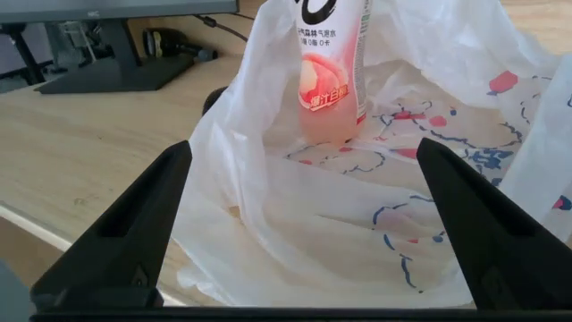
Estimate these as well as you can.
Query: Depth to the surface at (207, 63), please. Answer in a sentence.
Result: Looking through the camera, the surface at (207, 63) is about 0.617m away.
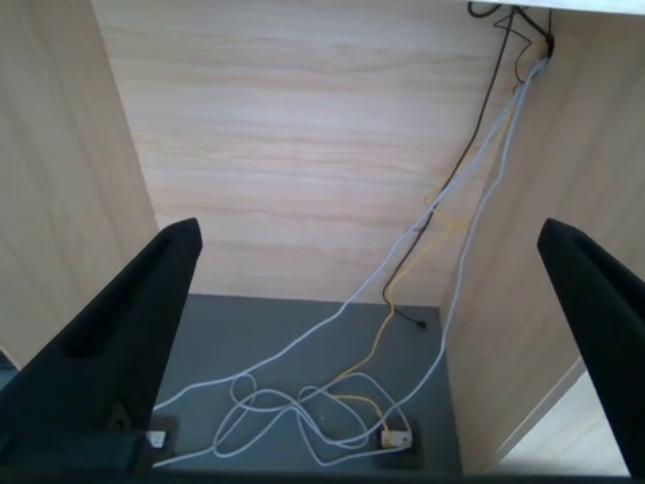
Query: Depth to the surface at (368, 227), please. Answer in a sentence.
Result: Looking through the camera, the surface at (368, 227) is about 1.082m away.
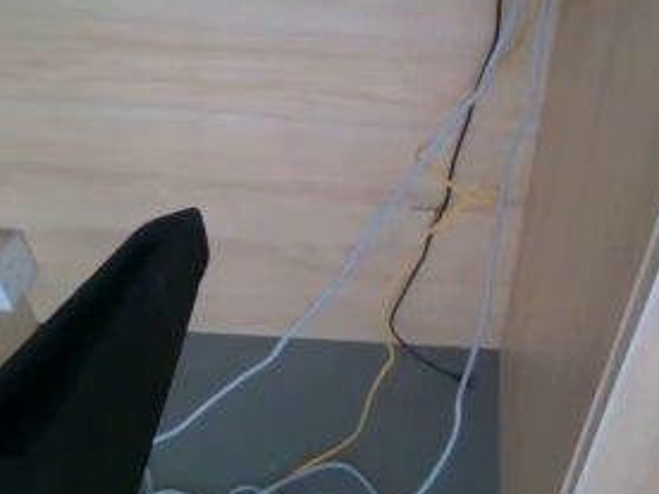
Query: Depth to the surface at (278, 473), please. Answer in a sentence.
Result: Looking through the camera, the surface at (278, 473) is about 1.151m away.
